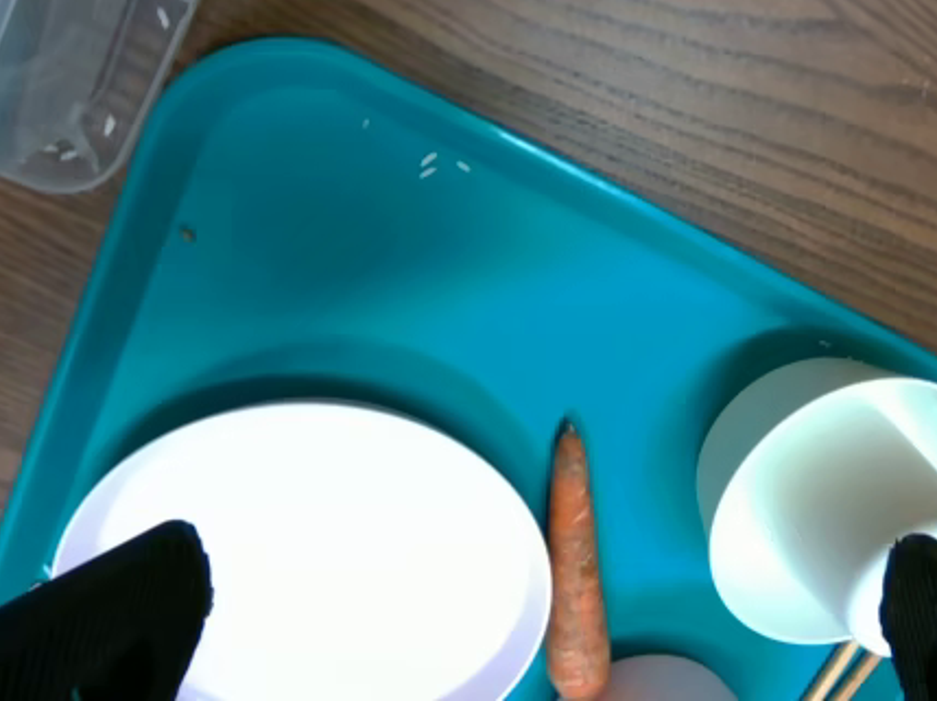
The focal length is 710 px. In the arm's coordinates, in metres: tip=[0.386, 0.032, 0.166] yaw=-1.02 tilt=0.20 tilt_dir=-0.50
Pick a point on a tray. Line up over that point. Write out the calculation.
Tray: pixel (475, 293)
Spot straight below the gripper: (462, 238)
Error right in the picture ~ 0.004 m
Error up in the picture ~ -0.021 m
Picture right, in the arm's axes = (cos(yaw), sin(yaw)) = (cos(-1.02), sin(-1.02)) = (0.523, -0.852)
Picture up, in the arm's axes = (-sin(yaw), cos(yaw)) = (0.852, 0.523)
Move = error right * picture right + error up * picture up = 0.004 * (0.523, -0.852) + (-0.021) * (0.852, 0.523) = (-0.016, -0.014) m
Goal = tip + move = (0.386, 0.032) + (-0.016, -0.014) = (0.370, 0.018) m
Distance to move = sqrt((-0.016)**2 + (-0.014)**2) = 0.021 m
Lined up already (within 0.02 m)? 0.021 >= 0.02, so no
